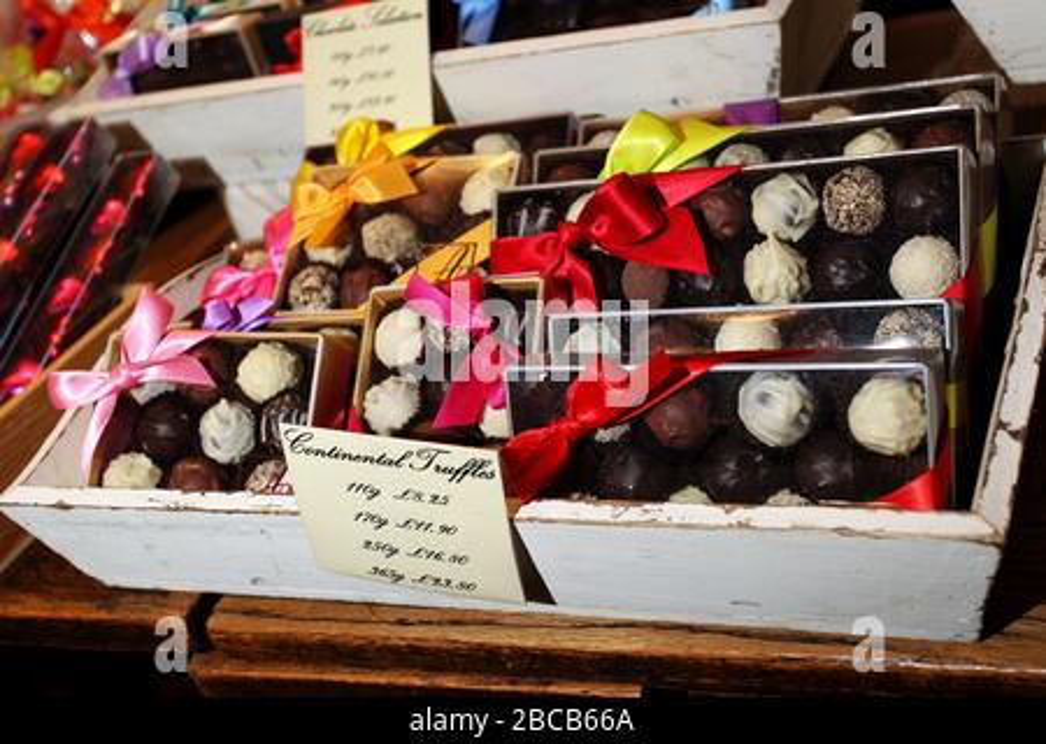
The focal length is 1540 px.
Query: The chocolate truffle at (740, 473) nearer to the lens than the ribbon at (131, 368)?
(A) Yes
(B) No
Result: A
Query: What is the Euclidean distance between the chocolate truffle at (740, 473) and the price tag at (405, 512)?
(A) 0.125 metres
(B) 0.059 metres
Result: A
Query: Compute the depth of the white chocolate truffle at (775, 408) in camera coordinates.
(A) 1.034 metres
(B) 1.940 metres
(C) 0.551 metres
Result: C
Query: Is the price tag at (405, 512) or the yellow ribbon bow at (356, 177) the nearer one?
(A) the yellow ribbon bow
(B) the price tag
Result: B
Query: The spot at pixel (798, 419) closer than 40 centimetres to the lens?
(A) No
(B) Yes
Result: A
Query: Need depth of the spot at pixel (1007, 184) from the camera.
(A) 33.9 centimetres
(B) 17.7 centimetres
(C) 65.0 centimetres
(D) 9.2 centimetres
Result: C
